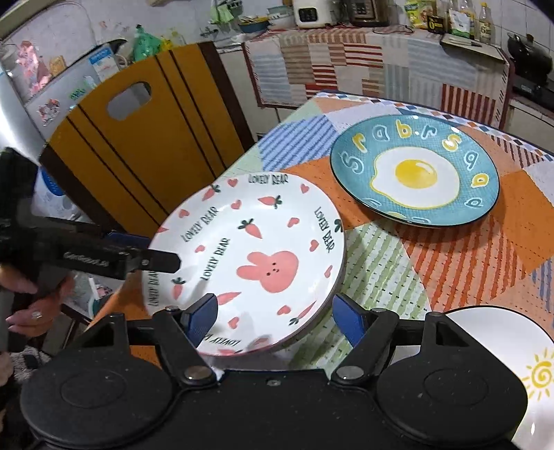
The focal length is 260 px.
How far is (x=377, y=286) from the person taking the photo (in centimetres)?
20.4

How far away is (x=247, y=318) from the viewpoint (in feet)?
0.698

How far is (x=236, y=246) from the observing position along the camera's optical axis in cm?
26.3

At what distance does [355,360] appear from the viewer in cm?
6.2

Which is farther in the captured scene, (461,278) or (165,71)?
(165,71)

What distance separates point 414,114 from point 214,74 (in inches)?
15.36

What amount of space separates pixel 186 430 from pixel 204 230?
26.0cm

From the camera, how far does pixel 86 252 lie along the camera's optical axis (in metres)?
0.155

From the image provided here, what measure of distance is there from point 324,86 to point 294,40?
0.966 feet

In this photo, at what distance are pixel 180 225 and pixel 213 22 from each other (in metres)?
1.966

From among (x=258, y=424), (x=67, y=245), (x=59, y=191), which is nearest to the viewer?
(x=258, y=424)

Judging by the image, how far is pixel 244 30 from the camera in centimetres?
125.8

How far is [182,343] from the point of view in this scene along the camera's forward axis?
0.070 meters

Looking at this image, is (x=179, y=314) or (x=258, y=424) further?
(x=179, y=314)

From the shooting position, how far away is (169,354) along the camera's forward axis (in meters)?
0.064

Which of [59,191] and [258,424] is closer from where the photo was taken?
[258,424]

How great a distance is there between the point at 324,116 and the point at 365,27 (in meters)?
1.039

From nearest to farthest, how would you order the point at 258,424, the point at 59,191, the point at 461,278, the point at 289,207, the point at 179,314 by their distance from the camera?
the point at 258,424, the point at 179,314, the point at 461,278, the point at 289,207, the point at 59,191

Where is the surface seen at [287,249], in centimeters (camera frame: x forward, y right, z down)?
(24.4, 1.3, 0.8)

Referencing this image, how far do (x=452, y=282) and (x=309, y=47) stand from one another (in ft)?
4.166

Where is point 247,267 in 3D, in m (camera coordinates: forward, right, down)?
(0.244, -0.025, 0.026)

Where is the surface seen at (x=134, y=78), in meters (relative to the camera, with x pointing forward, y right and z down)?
(0.363, -0.263, -0.306)

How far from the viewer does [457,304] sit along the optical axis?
17.1 cm
